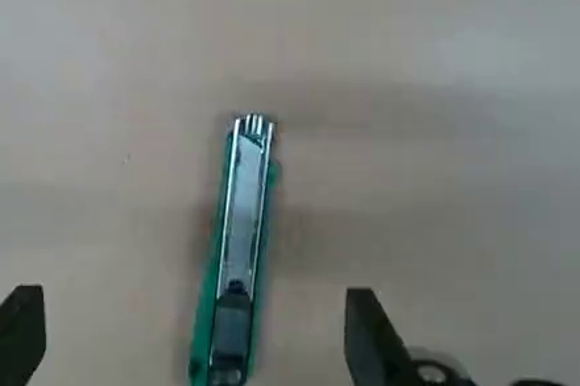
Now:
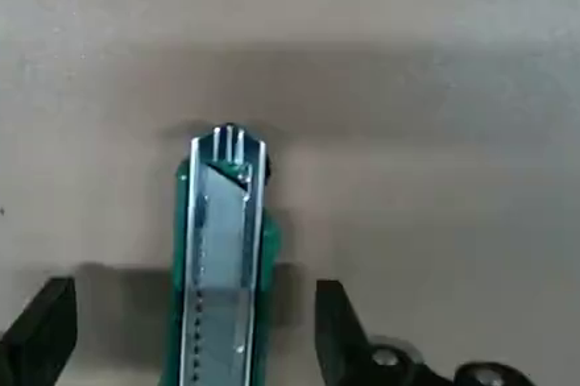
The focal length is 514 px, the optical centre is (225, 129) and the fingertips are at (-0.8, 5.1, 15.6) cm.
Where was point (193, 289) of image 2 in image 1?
[230, 211]
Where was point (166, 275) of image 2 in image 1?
[213, 204]
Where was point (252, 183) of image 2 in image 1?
[266, 144]
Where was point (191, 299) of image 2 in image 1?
[229, 219]
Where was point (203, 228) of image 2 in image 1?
[237, 172]
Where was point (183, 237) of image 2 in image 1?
[227, 178]
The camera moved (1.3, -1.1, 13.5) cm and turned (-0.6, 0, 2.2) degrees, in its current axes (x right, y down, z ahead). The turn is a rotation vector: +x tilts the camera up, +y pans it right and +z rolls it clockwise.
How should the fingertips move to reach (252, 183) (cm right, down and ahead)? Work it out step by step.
In image 1: (266, 144)
Lens distortion: small
Without the rotation = (266, 144) rotated by (0.6, 0, -2.2) degrees = (266, 137)
Disparity in y = 137 − 183 = -46 px
Pixels from centre = 137 − 129 = 8 px
Depth = (focal length × move down − pixels from centre × move ahead) ÷ disparity = (514 × (-1.1) − 8 × 13.5) ÷ (-46) = (-565.4 − 108) ÷ (-46) = -673.4 ÷ (-46) = 14.6 cm
Right of the camera = (x − centre x) × depth ÷ focal length = (252 − 225) × 14.6 ÷ 514 = 0.8 cm
Down from the camera = (y − centre y) × depth ÷ focal length = (183 − 129) × 14.6 ÷ 514 = 1.5 cm
From the fingertips = (right, down, depth) − fingertips = (0.8, 1.5, 14.6) − (-0.8, 5.1, 15.6) = (1.6, -3.6, -1.0) cm
If I closed now, would that point be between the fingertips? no
